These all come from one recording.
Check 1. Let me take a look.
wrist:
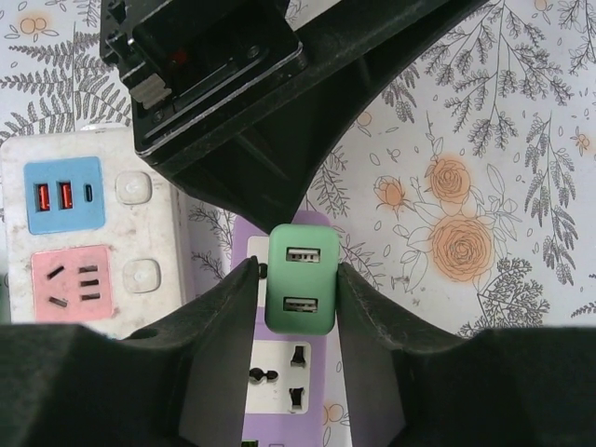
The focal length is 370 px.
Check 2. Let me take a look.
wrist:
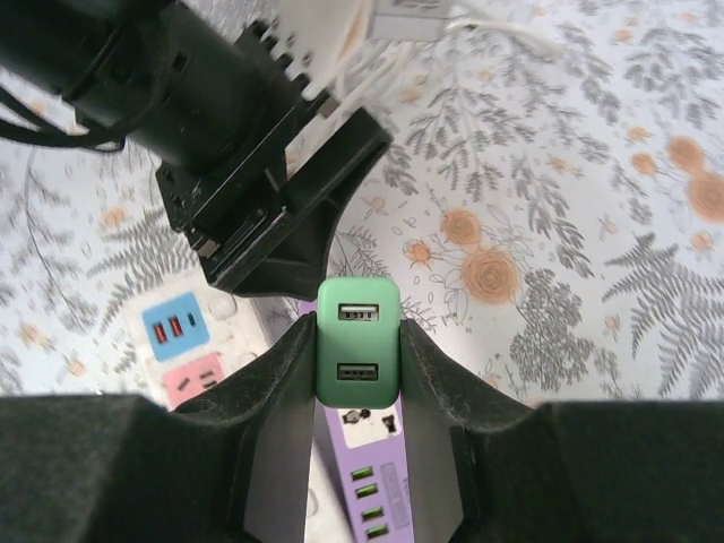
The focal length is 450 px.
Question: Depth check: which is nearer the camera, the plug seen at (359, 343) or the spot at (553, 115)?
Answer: The plug seen at (359, 343)

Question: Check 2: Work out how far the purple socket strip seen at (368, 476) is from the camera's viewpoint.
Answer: 0.254 m

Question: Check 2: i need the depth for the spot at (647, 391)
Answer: 0.304 m

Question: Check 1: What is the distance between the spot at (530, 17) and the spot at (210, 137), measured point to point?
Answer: 0.255 m

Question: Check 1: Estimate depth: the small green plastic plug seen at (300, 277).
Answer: 0.132 m

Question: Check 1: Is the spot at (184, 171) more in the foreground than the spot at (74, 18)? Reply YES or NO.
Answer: YES

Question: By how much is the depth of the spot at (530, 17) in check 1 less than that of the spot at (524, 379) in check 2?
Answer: 0.062 m

